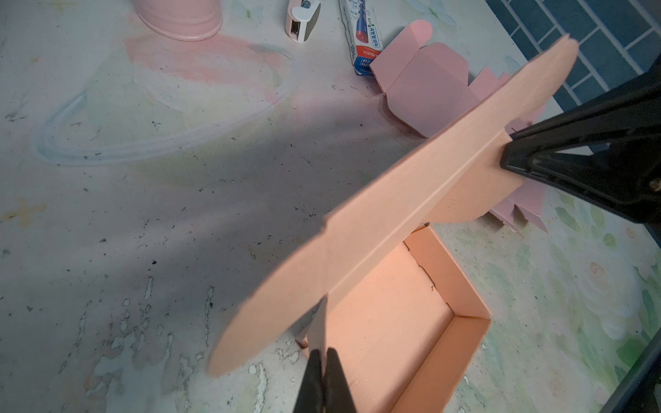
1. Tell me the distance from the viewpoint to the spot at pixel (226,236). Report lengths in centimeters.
21.5 centimeters
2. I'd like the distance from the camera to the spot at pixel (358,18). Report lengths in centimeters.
35.6 centimeters
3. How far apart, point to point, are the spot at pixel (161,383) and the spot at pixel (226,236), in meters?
0.112 meters
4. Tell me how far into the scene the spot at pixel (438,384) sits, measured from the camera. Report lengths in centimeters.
20.1 centimeters
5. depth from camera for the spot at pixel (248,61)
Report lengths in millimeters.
288 millimeters
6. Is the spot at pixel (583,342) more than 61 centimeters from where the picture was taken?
nope
